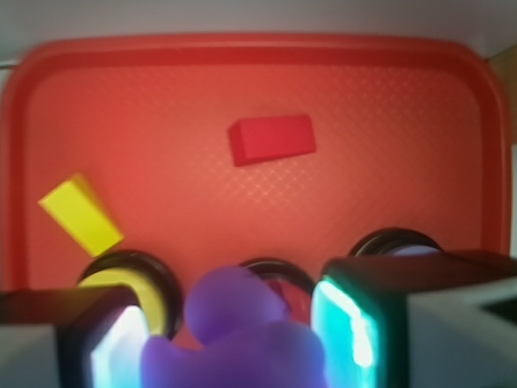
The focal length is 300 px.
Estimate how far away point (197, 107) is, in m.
0.234
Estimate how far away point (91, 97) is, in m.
0.236
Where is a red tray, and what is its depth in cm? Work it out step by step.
Pixel: (134, 114)
Opposite edges: (250, 34), (255, 257)
Size in pixels = sqrt((255 - 250)^2 + (257 - 34)^2) = 223 px
Actual size ≈ 16.8 cm
Distance = focal length * actual size / size in pixels = 300 * 16.8 / 223 = 22.6 cm
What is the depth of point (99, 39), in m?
0.223
